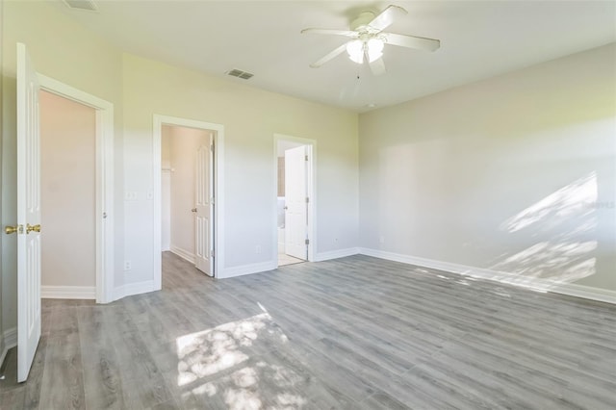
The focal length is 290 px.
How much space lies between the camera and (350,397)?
5.74ft

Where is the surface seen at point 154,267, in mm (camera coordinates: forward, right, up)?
(3688, -1934, -782)

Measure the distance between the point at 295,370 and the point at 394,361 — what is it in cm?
72

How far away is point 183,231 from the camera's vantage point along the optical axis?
18.9 feet

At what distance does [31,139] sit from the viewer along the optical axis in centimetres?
208

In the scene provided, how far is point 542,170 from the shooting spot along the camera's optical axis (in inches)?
147

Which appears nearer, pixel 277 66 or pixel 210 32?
pixel 210 32

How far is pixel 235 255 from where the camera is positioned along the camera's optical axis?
14.5 feet

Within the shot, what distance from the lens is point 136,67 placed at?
3539mm

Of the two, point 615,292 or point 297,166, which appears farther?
point 297,166

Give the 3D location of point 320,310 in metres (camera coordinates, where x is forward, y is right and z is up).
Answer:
(3.10, 0.14, -1.11)

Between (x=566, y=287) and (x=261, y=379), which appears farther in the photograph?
(x=566, y=287)

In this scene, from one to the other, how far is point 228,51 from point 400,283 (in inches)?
144

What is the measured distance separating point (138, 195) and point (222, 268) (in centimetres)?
150

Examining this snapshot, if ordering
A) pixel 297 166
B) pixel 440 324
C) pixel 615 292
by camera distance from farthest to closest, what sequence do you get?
1. pixel 297 166
2. pixel 615 292
3. pixel 440 324

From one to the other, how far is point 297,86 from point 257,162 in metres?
1.31

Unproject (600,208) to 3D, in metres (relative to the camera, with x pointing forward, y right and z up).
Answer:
(3.34, 3.34, -0.04)

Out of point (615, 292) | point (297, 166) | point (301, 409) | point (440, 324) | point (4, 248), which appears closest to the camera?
point (301, 409)

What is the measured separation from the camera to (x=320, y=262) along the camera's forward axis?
530 centimetres

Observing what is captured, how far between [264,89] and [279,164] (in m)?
4.46

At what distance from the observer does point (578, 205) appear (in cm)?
348

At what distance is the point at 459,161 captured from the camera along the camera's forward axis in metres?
4.54

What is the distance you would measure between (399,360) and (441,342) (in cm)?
51
